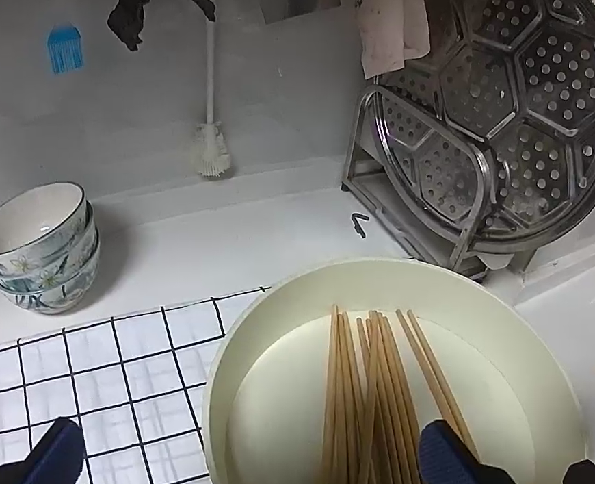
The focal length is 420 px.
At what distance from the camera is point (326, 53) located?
1.495ft

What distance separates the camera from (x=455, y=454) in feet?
0.289

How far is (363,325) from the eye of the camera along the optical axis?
14.35 inches

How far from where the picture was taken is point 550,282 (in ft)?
1.519

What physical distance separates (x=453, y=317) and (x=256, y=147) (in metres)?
0.296

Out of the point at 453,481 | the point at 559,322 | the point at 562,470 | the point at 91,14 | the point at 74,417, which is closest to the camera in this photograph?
the point at 453,481

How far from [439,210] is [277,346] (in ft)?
0.759

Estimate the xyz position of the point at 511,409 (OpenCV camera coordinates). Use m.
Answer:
(0.193, 0.137, 0.313)

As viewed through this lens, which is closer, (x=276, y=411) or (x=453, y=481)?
(x=453, y=481)

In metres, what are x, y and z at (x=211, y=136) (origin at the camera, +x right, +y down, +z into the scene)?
(-0.091, -0.117, 0.444)

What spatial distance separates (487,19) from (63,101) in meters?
0.416

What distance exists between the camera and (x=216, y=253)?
0.453m

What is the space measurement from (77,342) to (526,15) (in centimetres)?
49.2

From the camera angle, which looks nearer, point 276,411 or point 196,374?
point 276,411

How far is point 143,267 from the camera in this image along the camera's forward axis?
16.70 inches

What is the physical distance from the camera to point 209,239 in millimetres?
469

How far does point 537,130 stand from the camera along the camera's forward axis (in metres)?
0.316

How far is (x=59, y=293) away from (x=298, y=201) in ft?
1.044

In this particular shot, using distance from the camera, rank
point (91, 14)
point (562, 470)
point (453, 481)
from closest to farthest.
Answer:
point (453, 481), point (562, 470), point (91, 14)

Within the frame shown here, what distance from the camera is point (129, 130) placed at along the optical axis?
410 mm

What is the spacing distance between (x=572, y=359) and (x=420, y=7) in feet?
1.337

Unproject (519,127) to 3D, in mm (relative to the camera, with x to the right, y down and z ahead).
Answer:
(201, -109, 332)
